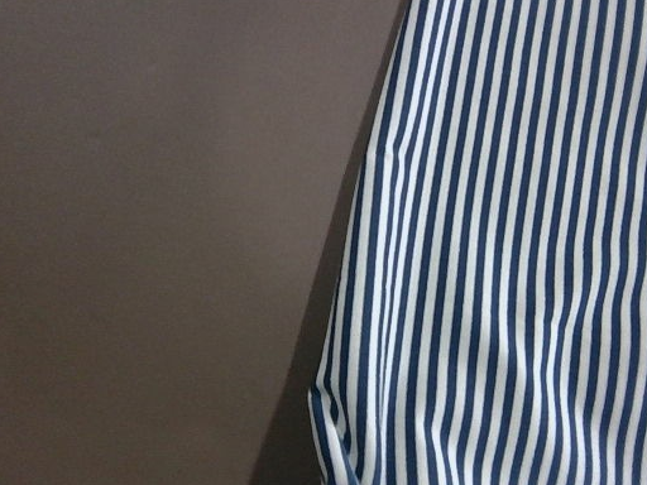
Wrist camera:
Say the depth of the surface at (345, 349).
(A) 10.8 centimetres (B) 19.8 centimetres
B
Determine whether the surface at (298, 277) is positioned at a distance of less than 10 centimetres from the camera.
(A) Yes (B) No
B
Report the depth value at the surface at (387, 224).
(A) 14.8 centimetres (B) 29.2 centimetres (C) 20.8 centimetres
C
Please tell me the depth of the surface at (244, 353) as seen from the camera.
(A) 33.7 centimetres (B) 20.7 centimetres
B
